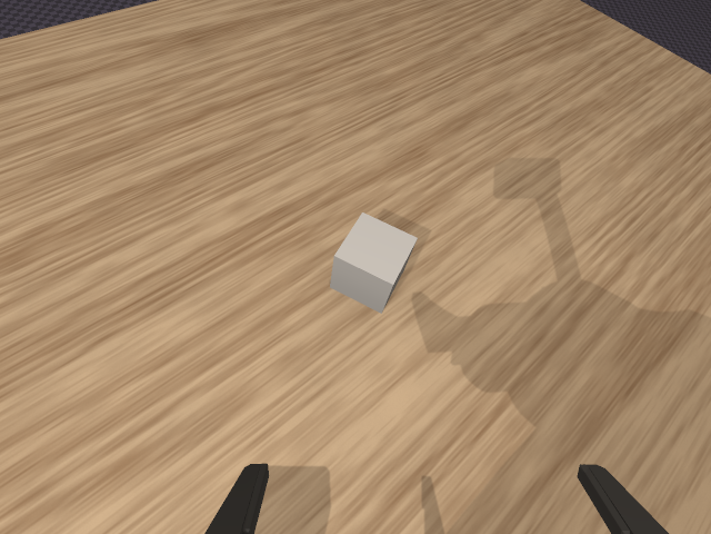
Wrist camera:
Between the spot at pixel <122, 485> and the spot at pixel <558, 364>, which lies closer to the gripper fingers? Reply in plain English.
Should be the spot at pixel <122, 485>.
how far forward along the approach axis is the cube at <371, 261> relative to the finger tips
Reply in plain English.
About 185 millimeters along the axis.
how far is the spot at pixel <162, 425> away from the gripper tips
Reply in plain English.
Looks like 207 millimeters.
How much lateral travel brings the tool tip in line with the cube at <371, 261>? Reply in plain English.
It's 9 millimeters left.
